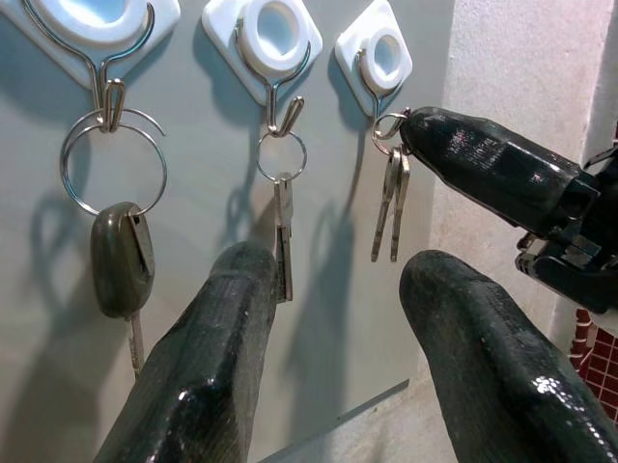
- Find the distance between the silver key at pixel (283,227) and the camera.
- approximately 6 inches
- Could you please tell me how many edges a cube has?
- A cube has twelve edges.
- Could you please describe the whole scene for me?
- Keys on metal rings hang from a row of white hooks mounted on a smooth, pale grey surface, casting shadows on it. Dark gripper fingers reach in from the bottom edge, and another shiny black mechanical finger comes in from the right and touches the ring on the rightmost hook. A rough, light-coloured surface and a patch of red tiles are visible on the right.
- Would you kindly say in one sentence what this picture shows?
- The picture shows keys hanging from white hooks on a pale grey surface, with black robotic fingers close to them.
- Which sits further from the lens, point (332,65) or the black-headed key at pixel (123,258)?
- point (332,65)
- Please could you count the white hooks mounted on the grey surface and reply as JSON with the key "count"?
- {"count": 3}
